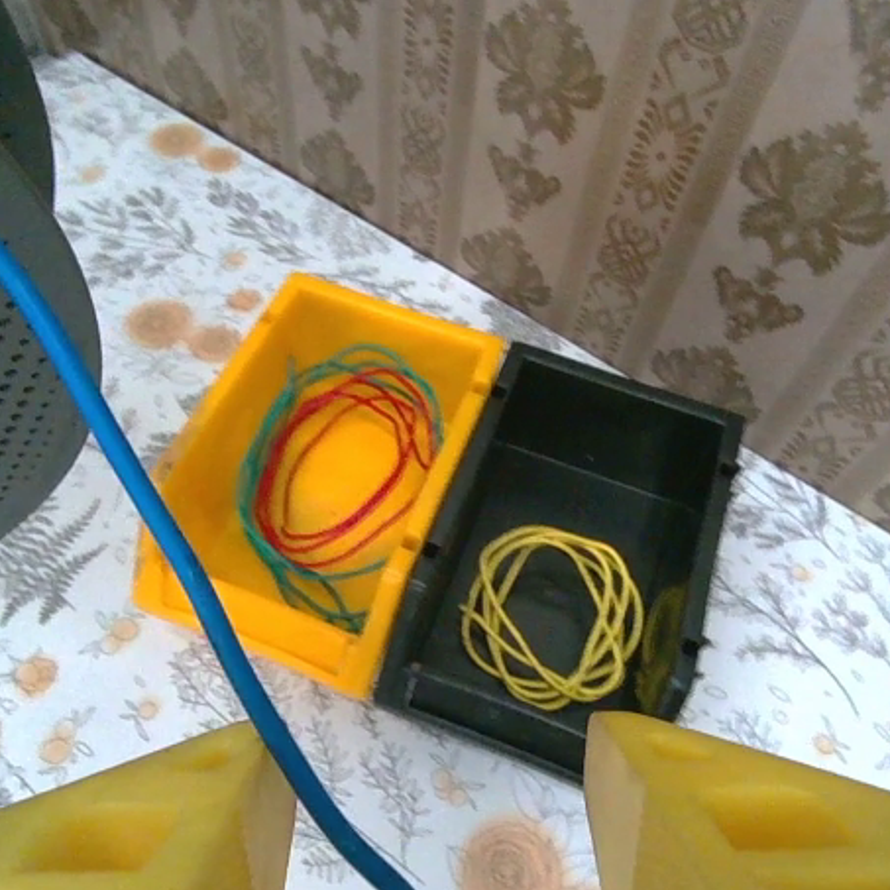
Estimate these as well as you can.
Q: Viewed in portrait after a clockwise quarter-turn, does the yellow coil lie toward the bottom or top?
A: Bottom.
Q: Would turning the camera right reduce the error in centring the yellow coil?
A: Yes.
